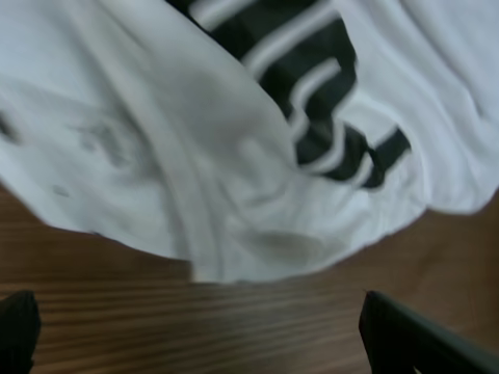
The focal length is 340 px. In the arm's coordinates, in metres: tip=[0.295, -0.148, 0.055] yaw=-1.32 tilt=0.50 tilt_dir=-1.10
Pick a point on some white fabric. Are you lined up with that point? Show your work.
White fabric: at (150, 162)
Where the gripper would land: (127, 214)
Offset right in the picture ≈ 0.012 m
Offset up in the picture ≈ 0.024 m
Picture right, in the arm's axes = (cos(yaw), sin(yaw)) = (cos(-1.32), sin(-1.32)) = (0.248, -0.969)
Picture up, in the arm's axes = (-sin(yaw), cos(yaw)) = (0.969, 0.248)
Move = offset right · picture right + offset up · picture up = 0.012 · (0.248, -0.969) + 0.024 · (0.969, 0.248) = (0.026, -0.006) m
Goal = tip + move = (0.295, -0.148) + (0.026, -0.006) = (0.321, -0.154) m
Distance to move = √(0.026² + (-0.006)²) = 0.027 m
Lined up (within 0.02 m)? 0.027 ≥ 0.02, so no
